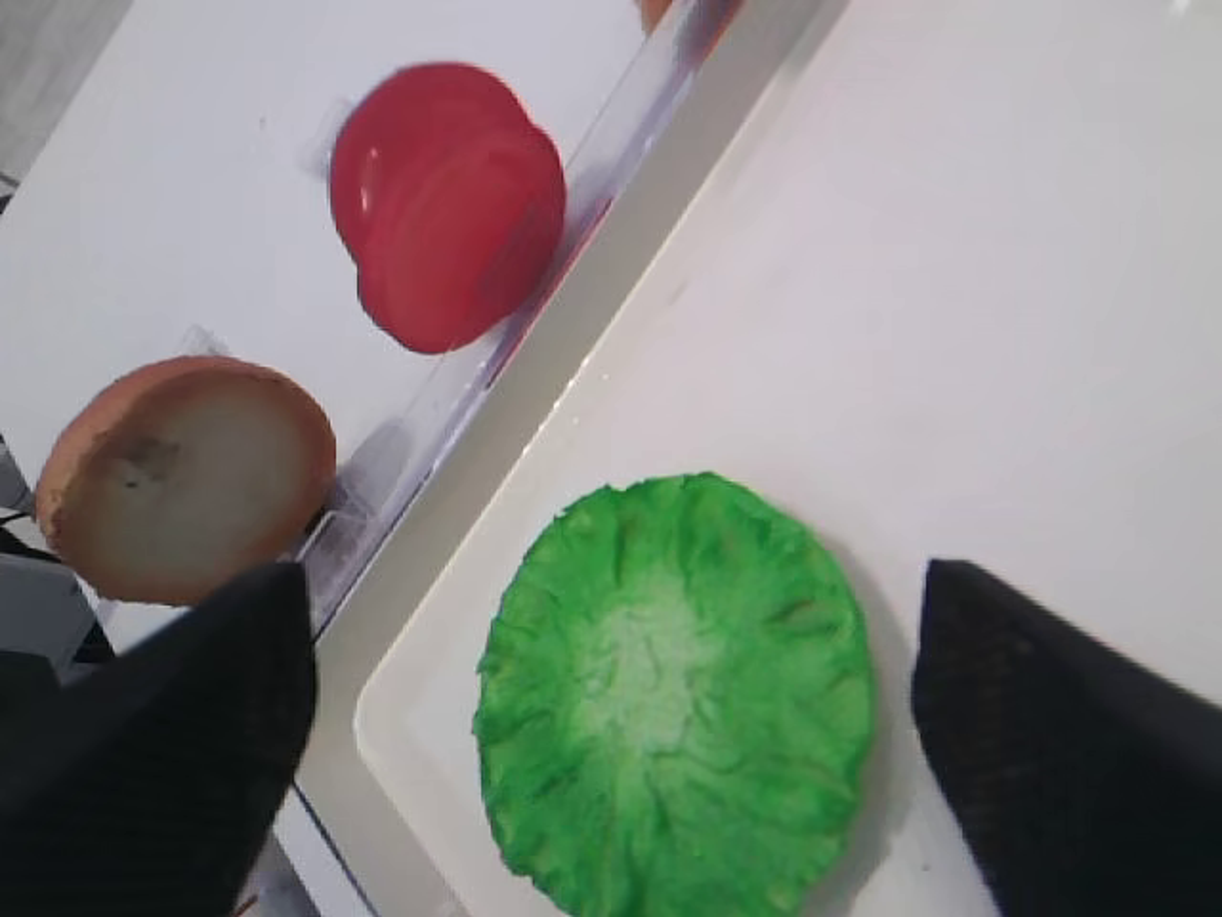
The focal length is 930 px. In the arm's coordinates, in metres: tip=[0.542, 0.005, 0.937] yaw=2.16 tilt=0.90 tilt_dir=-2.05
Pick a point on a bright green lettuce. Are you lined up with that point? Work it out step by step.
Bright green lettuce: at (676, 715)
Where the gripper would land if it went straight down: (880, 701)
Error right in the image ≈ -0.052 m
Error up in the image ≈ -0.001 m
Image right, in the arm's axes = (cos(yaw), sin(yaw)) = (cos(2.16), sin(2.16)) = (-0.556, 0.831)
Image up, in the arm's axes = (-sin(yaw), cos(yaw)) = (-0.831, -0.556)
Move = error right × image right + error up × image up = -0.052 × (-0.556, 0.831) + (-0.001) × (-0.831, -0.556) = (0.030, -0.043) m
Goal = tip + move = (0.542, 0.005) + (0.030, -0.043) = (0.572, -0.038) m
Distance to move = √(0.030² + (-0.043)²) = 0.052 m
Lined up (within 0.02 m)? 0.052 ≥ 0.02, so no
